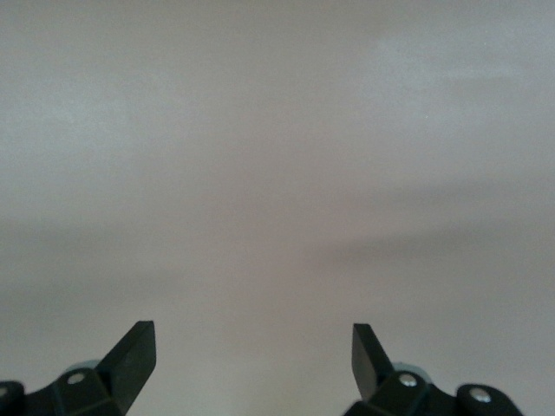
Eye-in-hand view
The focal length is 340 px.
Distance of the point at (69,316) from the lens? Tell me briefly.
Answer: The depth is 49.9cm.
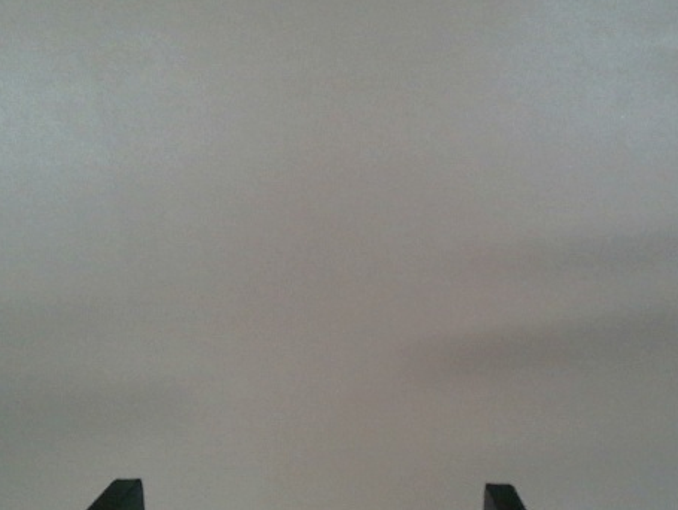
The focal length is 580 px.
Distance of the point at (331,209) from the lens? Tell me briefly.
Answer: The depth is 46.9cm.
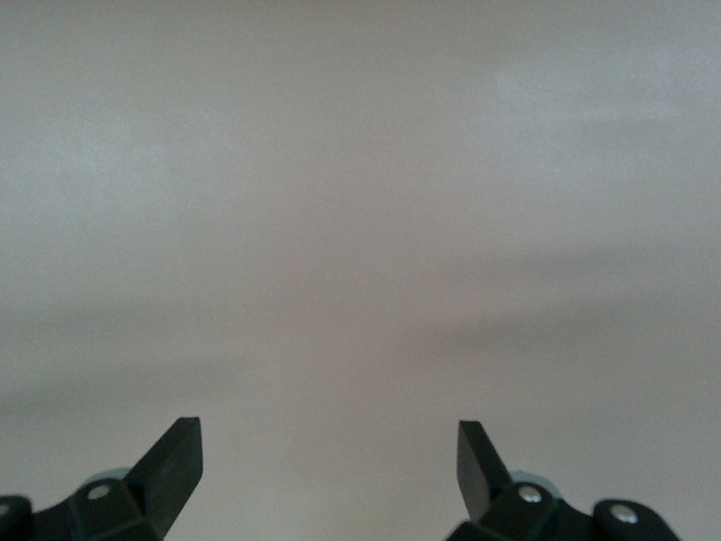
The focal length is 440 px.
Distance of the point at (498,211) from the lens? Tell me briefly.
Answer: The depth is 47.4cm.
